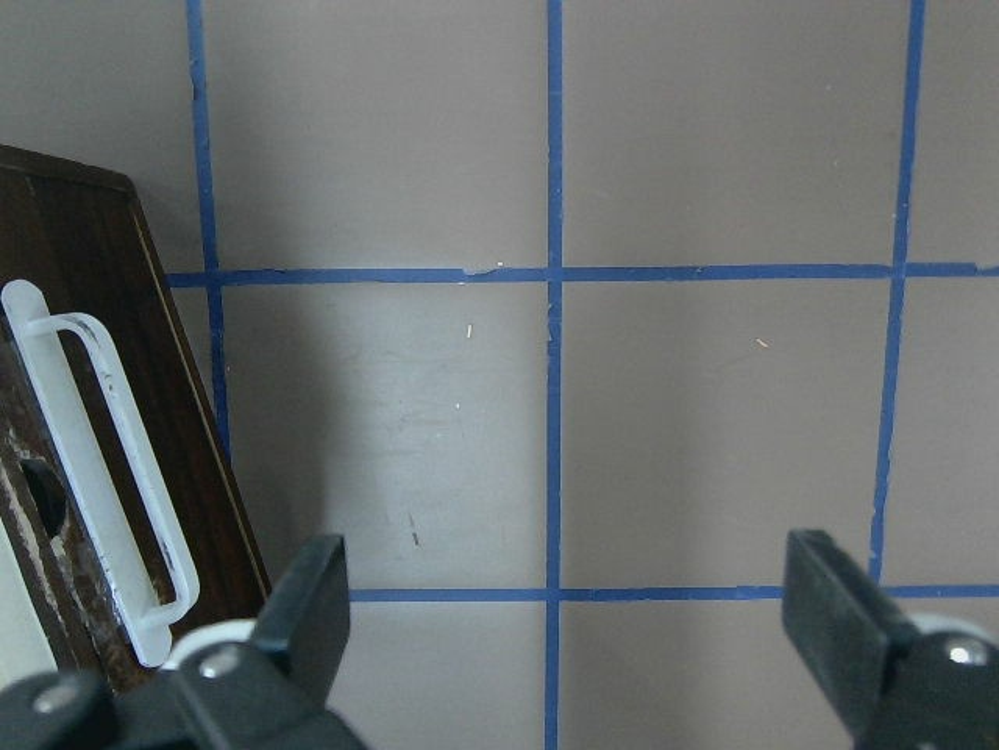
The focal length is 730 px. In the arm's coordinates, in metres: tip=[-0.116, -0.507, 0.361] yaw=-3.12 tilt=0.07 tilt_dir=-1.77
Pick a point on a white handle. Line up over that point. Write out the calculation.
White handle: pixel (36, 328)
Where the gripper would land: (532, 360)
Error right in the picture ~ -0.235 m
Error up in the picture ~ 0.038 m
Picture right, in the arm's axes = (cos(yaw), sin(yaw)) = (cos(-3.12), sin(-3.12)) = (-1.000, -0.022)
Picture up, in the arm's axes = (-sin(yaw), cos(yaw)) = (0.022, -1.000)
Move = error right * picture right + error up * picture up = -0.235 * (-1.000, -0.022) + 0.038 * (0.022, -1.000) = (0.236, -0.033) m
Target = tip + move = (-0.116, -0.507) + (0.236, -0.033) = (0.120, -0.540) m
Distance to move = sqrt(0.236**2 + (-0.033)**2) = 0.238 m
Lined up already (within 0.02 m)? 0.238 >= 0.02, so no
